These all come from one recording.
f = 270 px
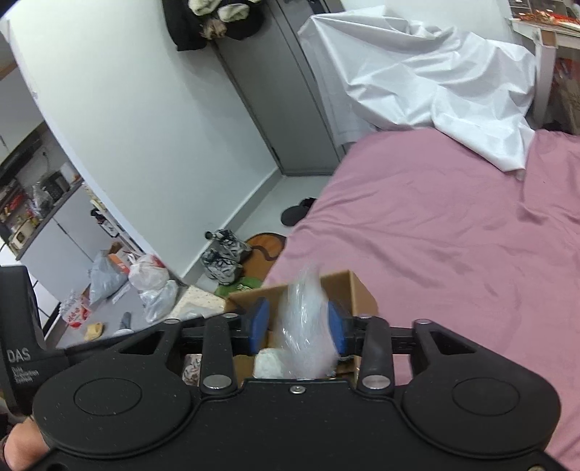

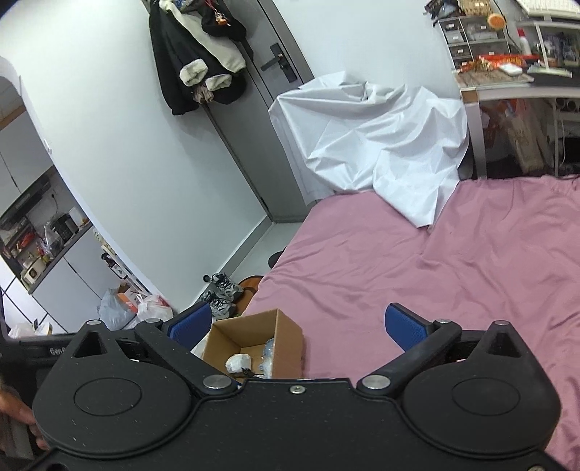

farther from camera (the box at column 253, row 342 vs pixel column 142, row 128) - pixel column 142, row 128
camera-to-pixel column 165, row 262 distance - 1.36 m
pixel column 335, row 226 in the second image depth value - 0.71 m
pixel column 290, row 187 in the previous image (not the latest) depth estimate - 1.60 m
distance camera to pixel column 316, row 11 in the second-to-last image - 0.82 m
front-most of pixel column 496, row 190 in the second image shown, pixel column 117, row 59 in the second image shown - pixel column 496, row 190 in the second image shown
